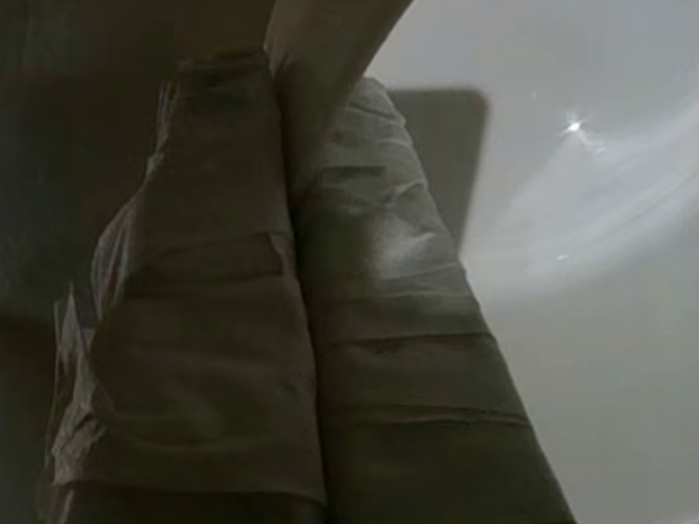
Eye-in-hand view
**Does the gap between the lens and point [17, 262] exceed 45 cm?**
no

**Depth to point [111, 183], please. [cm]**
Seen from the camera, point [111, 183] lies at a depth of 23.7 cm.

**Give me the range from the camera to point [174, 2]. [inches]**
Looking through the camera, point [174, 2] is about 9.2 in away.

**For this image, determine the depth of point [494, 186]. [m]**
Relative to the camera, point [494, 186] sits at a depth of 0.192 m.

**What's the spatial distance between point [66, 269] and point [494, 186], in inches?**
Point [66, 269] and point [494, 186] are 4.1 in apart.

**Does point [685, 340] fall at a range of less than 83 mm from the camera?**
no

